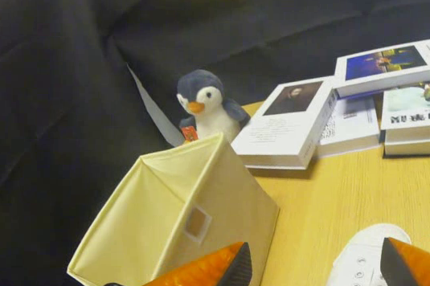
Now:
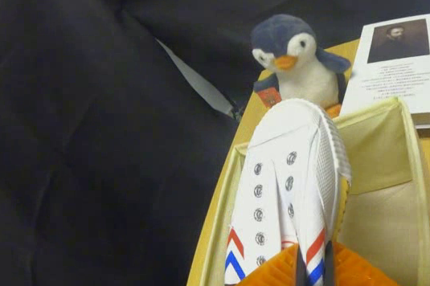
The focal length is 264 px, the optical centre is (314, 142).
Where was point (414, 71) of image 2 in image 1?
[286, 124]
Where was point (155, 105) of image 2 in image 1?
[116, 126]
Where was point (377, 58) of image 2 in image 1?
[271, 112]
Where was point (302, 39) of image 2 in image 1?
[209, 91]
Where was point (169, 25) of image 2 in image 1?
[143, 59]
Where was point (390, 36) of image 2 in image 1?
[290, 95]
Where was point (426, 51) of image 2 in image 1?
[305, 108]
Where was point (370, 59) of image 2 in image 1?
[266, 112]
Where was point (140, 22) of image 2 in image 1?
[121, 50]
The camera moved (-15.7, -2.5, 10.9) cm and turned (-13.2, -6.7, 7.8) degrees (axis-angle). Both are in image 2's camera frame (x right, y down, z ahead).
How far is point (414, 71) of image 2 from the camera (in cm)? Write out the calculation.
Same point in image 1: (286, 124)
Lens distortion: too large to triangulate
Depth ≈ 36.4 cm
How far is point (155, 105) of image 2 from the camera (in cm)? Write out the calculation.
Same point in image 1: (116, 126)
Lens distortion: too large to triangulate
Depth ≈ 77.9 cm
